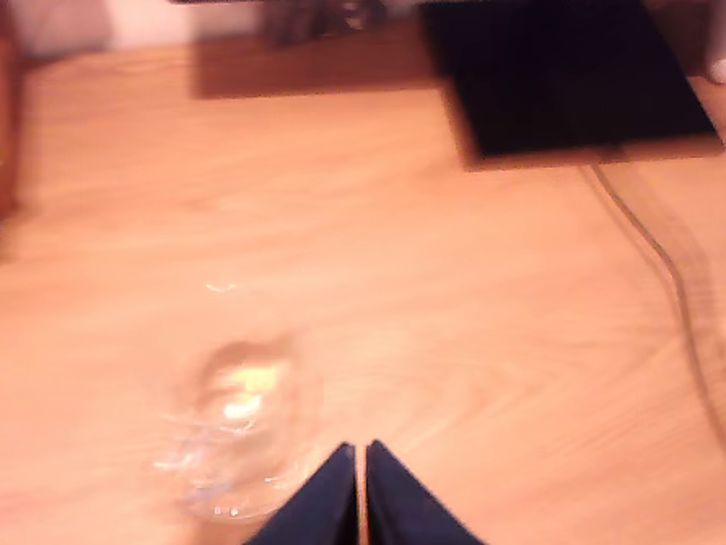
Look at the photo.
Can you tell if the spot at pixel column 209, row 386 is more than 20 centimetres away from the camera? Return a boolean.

true

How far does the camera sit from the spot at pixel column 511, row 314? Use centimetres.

43.0 centimetres

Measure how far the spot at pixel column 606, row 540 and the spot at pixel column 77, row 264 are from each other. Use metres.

0.326 metres

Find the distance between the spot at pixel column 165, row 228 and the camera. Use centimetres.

45.5 centimetres

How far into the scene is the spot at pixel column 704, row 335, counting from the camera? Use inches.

16.9 inches

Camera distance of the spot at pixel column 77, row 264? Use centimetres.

43.4 centimetres

